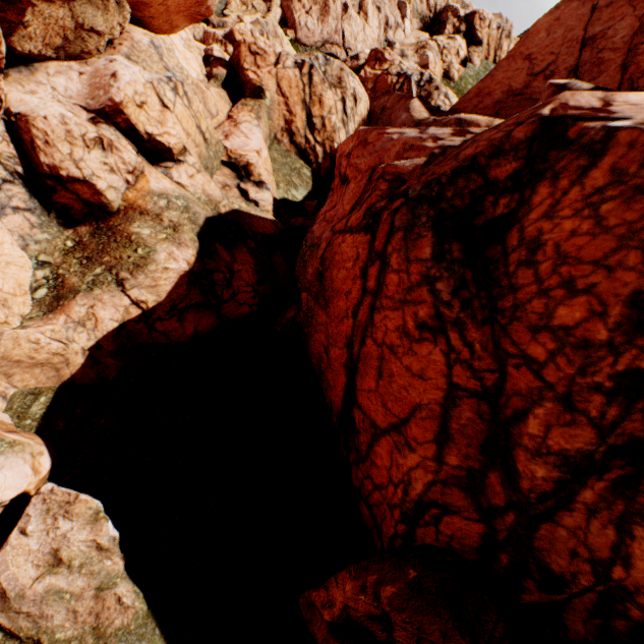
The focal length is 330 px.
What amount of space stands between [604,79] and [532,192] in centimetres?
2446

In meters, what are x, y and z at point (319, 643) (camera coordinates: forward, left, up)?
(7.90, 0.05, -7.84)

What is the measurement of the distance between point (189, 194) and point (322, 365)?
35.2 ft

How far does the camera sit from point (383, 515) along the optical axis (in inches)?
366

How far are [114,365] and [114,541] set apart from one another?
19.4 feet

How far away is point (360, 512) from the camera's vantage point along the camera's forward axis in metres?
10.4

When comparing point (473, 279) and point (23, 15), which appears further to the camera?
point (23, 15)

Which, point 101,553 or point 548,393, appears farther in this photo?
point 101,553

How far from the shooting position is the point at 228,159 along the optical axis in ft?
67.0

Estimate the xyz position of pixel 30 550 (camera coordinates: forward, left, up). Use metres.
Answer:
(7.29, 6.56, -5.15)

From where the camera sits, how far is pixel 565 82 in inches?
675

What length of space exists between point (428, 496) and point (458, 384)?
309 centimetres

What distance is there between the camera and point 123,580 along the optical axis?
301 inches

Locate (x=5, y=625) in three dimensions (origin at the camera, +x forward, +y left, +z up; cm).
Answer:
(674, 658, -631)

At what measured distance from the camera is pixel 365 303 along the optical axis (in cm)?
1029

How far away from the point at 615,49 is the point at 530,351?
95.7ft

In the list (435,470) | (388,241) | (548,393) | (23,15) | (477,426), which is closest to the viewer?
(548,393)

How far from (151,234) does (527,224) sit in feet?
43.6

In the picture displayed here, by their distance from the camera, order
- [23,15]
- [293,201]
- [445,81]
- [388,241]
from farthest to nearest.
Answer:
[445,81] → [293,201] → [23,15] → [388,241]

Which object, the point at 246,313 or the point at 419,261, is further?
the point at 246,313

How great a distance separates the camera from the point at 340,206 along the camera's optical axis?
47.4 feet

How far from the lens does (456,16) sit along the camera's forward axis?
165 feet

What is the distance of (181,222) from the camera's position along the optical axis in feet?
46.5
